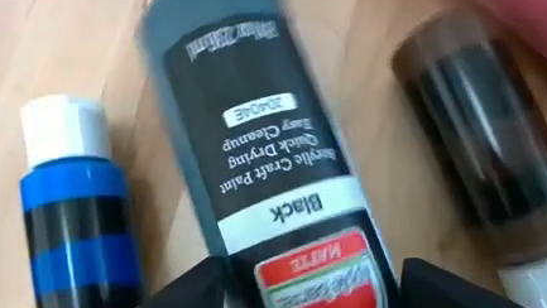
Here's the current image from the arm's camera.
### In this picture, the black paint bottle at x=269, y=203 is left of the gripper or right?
left

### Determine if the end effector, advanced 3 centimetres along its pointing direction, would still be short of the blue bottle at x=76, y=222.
no

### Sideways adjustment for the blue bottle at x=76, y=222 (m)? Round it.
left by 0.07

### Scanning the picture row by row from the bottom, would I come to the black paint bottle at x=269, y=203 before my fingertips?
no

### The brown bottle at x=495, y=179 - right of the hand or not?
yes

